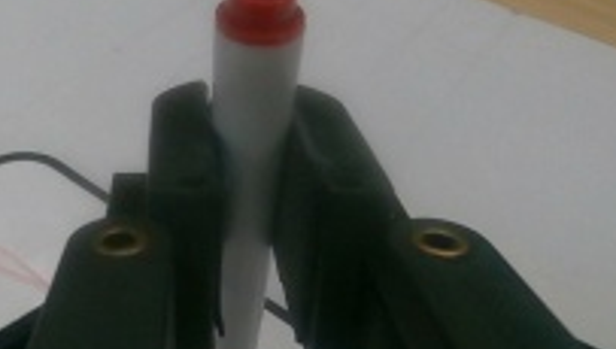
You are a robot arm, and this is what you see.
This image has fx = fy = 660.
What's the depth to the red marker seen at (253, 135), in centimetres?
8.8 centimetres.
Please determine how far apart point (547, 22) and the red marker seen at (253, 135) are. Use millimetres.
I'd say 278 millimetres.
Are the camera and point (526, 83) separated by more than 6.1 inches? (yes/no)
yes
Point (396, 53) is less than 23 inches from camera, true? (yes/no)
yes
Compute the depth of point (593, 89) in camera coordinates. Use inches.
Roughly 11.6 inches from the viewpoint.
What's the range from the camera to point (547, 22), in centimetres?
Roughly 33.0 centimetres from the viewpoint.
